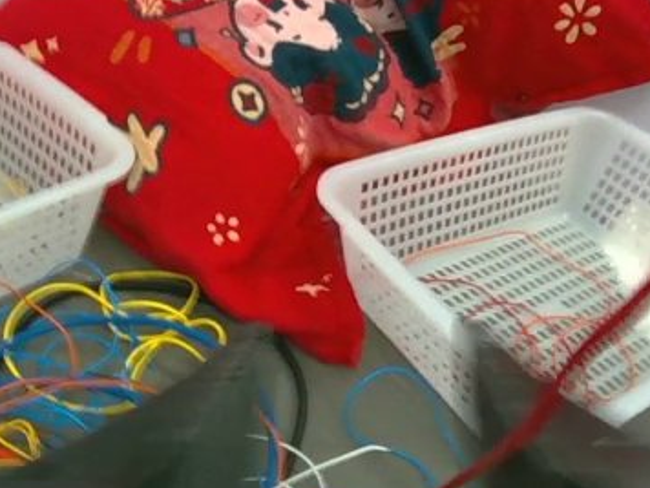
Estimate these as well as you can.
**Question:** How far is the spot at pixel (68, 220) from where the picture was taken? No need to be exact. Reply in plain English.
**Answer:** The depth of the spot at pixel (68, 220) is 0.49m.

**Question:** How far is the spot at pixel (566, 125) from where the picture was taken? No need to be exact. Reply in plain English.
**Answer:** The depth of the spot at pixel (566, 125) is 0.66m.

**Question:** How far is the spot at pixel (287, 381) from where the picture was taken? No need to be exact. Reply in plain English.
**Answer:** The depth of the spot at pixel (287, 381) is 0.50m.

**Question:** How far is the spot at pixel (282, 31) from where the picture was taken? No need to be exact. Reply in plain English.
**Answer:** The depth of the spot at pixel (282, 31) is 0.59m.

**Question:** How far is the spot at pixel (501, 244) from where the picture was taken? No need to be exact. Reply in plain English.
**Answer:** The depth of the spot at pixel (501, 244) is 0.65m.

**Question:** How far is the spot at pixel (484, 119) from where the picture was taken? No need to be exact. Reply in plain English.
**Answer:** The depth of the spot at pixel (484, 119) is 0.75m.

